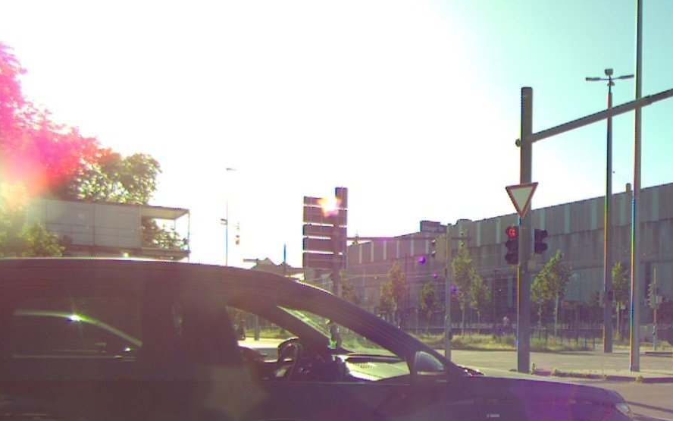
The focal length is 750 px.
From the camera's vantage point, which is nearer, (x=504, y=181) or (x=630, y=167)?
(x=504, y=181)

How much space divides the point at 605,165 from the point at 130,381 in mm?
39555

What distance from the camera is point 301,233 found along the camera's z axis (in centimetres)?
3368

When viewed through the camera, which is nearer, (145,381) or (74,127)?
(145,381)

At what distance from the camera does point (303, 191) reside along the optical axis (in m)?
34.0

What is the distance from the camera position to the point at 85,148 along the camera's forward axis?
73.6 m

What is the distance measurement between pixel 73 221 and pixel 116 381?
47.6 metres

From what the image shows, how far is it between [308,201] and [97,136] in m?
43.8

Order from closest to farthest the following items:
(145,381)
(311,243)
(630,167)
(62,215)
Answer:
(145,381) → (630,167) → (311,243) → (62,215)

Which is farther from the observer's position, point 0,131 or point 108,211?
point 0,131

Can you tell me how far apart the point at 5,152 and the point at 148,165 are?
39.7ft

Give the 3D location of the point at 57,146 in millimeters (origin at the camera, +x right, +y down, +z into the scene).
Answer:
(-19004, -3946, 58329)

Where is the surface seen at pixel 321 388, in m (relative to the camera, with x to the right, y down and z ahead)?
(-0.08, 0.96, 4.21)

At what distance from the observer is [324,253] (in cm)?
3375

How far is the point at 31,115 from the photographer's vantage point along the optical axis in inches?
2256

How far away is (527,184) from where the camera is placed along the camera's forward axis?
52.2 feet

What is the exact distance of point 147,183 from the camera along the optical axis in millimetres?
71661

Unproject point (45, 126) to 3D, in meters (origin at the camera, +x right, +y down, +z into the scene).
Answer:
(-19.34, -5.19, 57.32)

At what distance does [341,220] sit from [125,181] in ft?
128

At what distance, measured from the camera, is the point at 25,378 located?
115 inches

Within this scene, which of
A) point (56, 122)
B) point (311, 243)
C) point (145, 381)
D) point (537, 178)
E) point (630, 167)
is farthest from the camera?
point (56, 122)

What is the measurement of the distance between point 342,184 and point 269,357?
2966 cm

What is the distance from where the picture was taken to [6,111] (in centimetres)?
5420
